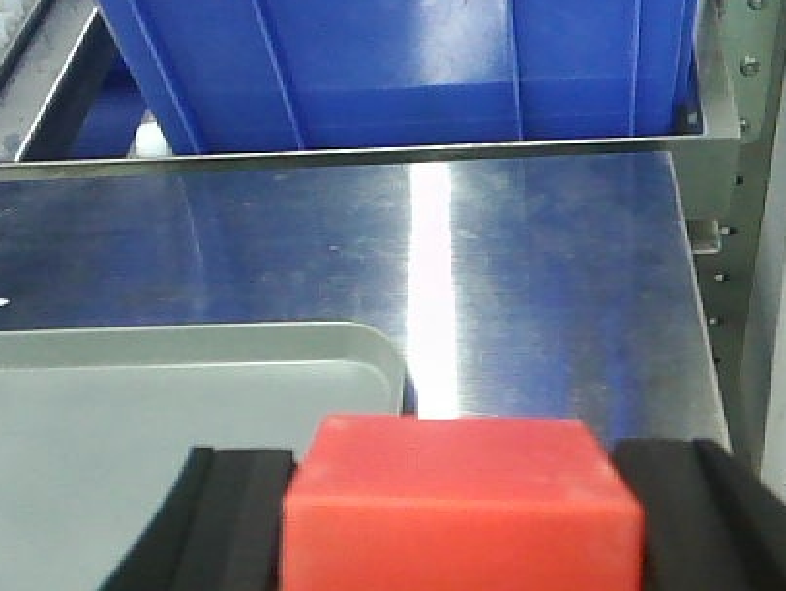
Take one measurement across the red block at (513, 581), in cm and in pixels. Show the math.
True size ≈ 3.4 cm
Endpoints: (281, 581), (641, 581)
Size in the image = 641 − 281 = 360 px
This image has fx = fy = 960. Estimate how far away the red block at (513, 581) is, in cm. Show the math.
Distance = focal length × true size ÷ size in the image = 960 × 3.4 ÷ 360 = 9.1 cm
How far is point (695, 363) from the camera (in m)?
0.413
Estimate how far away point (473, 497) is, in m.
0.089
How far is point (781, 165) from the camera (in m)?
0.855
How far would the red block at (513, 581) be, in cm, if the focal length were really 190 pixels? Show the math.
Distance = focal length × true size ÷ size in the image = 190 × 3.4 ÷ 360 = 1.8 cm
